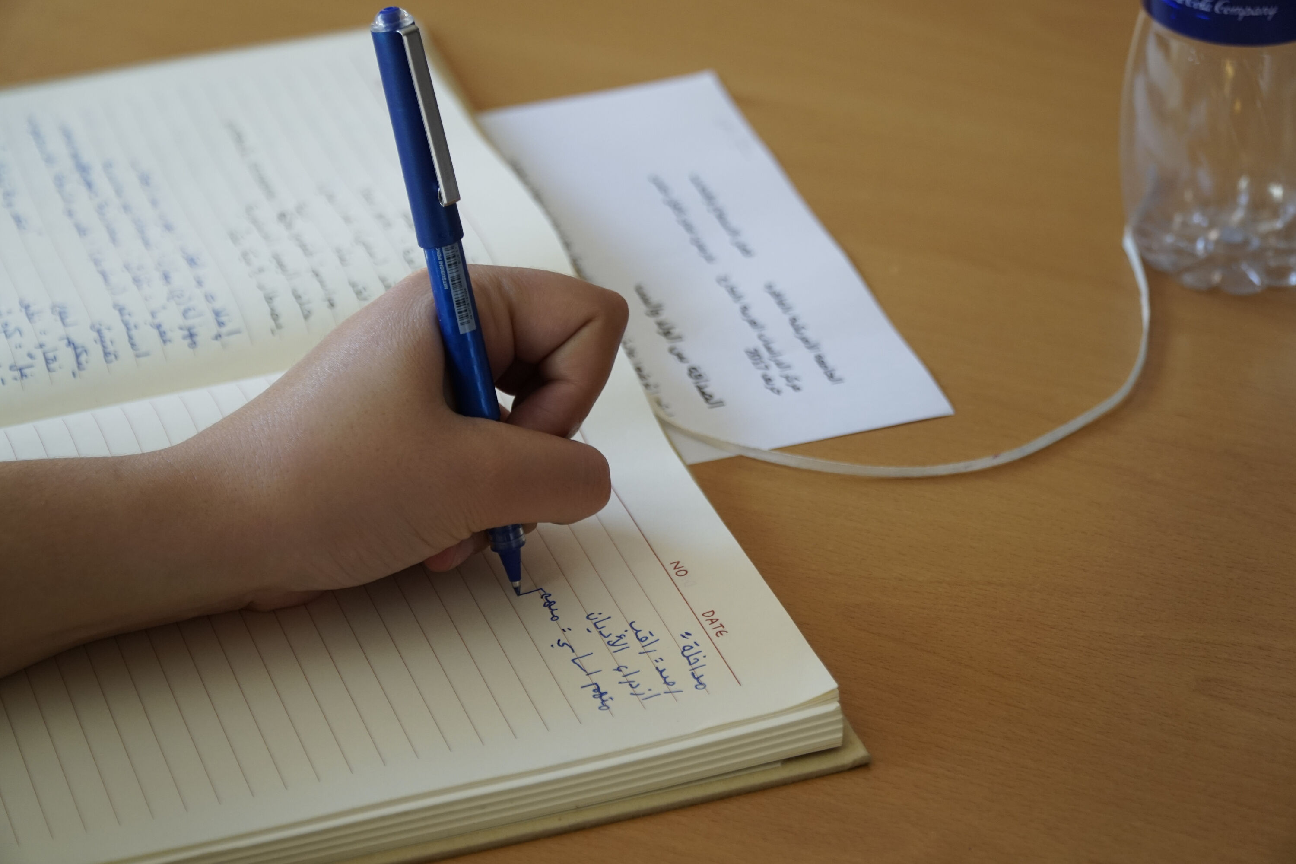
The distance from the camera to the white paper sheet located at (717, 267) is 57.7 cm.
From the look of it, the pen cap located at (411, 134) is 40.1 cm from the camera.
The camera sees the metal pen clip located at (430, 114) at a depth of 40.1 cm.
From the viewpoint of this photo, the point at (1201, 396) is 51.7 cm away.
Along the camera's viewing axis, the point at (604, 0) is 74.7 cm out.
The camera is separated from the point at (1023, 385) by 52.4 cm.
The point at (435, 685) appears at a camera distance of 42.4 cm.
